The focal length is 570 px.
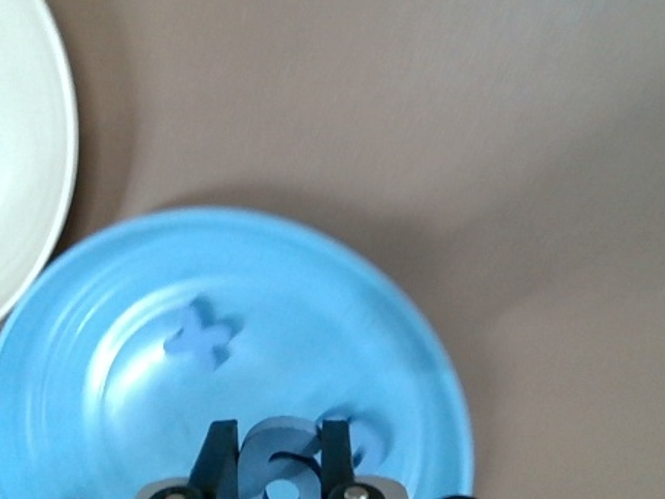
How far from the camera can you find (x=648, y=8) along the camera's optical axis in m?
0.206

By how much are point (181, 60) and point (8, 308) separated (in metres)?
0.120

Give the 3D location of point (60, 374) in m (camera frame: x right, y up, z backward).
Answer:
(-0.118, -0.054, -0.241)

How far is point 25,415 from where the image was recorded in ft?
0.787

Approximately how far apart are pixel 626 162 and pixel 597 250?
0.114 ft

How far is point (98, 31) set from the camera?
22.3cm

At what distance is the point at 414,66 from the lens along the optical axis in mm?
216

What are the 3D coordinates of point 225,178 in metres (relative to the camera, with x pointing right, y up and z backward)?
(-0.044, 0.029, -0.230)

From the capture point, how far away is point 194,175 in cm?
23.1

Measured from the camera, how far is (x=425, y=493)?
228mm

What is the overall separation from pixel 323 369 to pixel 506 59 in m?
0.142

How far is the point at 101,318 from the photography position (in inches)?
9.30

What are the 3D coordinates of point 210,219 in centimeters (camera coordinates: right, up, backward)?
(-4.5, 1.1, -20.6)

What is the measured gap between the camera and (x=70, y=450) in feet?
0.820

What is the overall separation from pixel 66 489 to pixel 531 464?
20.5 cm

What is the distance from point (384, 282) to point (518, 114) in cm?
8.3

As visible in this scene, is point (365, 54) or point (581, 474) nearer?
point (365, 54)

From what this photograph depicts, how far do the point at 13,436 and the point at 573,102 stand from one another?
0.878 feet

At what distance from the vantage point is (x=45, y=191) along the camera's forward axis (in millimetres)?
226
